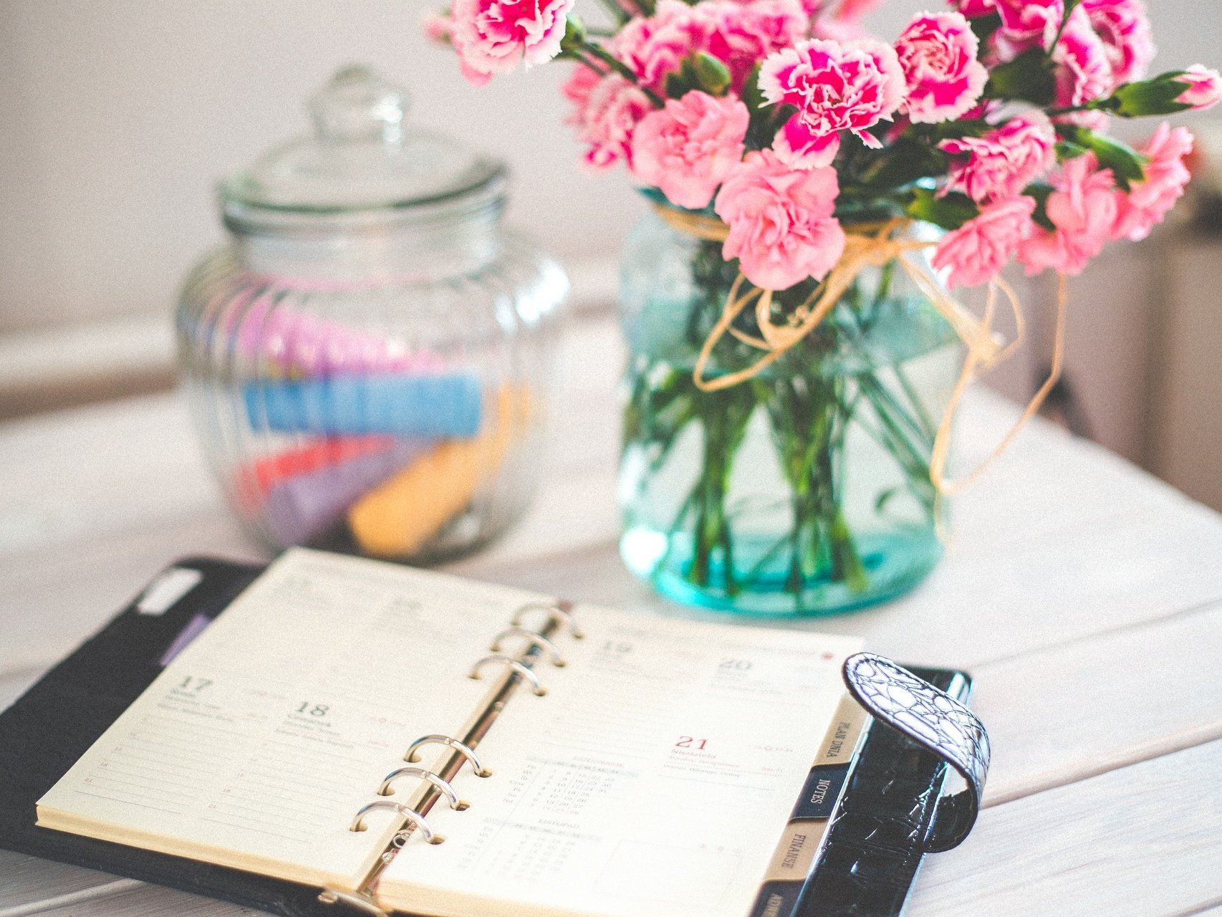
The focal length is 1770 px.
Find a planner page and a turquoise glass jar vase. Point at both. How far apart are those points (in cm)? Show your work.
Planner page: at (287, 718), depth ≈ 59.4 cm
Turquoise glass jar vase: at (780, 438), depth ≈ 64.0 cm
Difference in the image plane ≈ 19.4 cm
Depth difference = 64.0 − 59.4 = 4.6 cm
Straight-line distance = √(difference in the image plane² + depth difference²) = √(19.4² + 4.6²) = 19.9 cm
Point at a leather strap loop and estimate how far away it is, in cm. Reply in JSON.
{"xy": [930, 733], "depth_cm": 54.5}
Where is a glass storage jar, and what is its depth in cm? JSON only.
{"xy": [372, 339], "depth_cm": 70.2}
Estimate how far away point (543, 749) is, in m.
0.58
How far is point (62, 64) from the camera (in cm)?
88.7
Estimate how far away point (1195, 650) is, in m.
0.65
